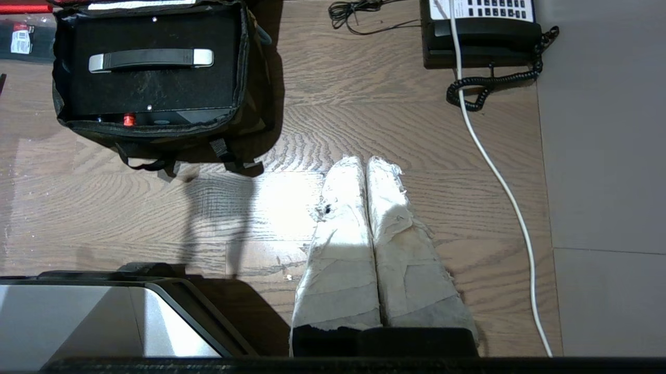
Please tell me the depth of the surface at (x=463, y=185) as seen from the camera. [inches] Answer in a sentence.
Along the camera's viewing axis, the surface at (x=463, y=185) is 25.4 in out.

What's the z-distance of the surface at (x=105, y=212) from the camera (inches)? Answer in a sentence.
From where the picture was taken, the surface at (x=105, y=212) is about 26.1 in away.

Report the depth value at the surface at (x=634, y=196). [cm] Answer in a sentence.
The estimated depth of the surface at (x=634, y=196) from the camera is 44.1 cm.

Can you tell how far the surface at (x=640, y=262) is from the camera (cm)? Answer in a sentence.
In camera coordinates, the surface at (x=640, y=262) has a depth of 43.6 cm.

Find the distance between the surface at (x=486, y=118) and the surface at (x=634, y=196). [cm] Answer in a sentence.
The distance separating the surface at (x=486, y=118) and the surface at (x=634, y=196) is roughly 28.1 cm.

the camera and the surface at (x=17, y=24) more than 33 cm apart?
yes

